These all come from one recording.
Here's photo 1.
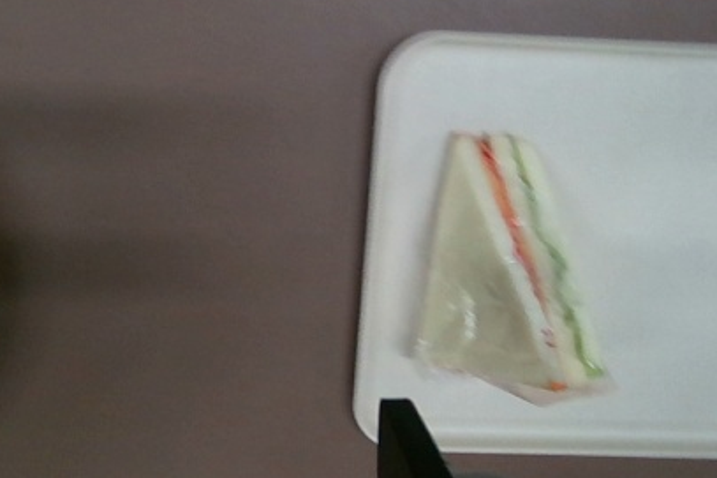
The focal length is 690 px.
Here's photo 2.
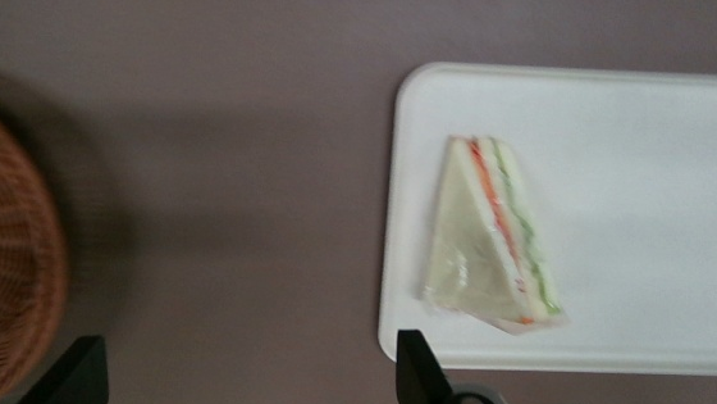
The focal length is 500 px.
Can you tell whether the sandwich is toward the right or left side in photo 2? right
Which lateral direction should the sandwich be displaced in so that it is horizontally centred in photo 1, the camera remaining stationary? left
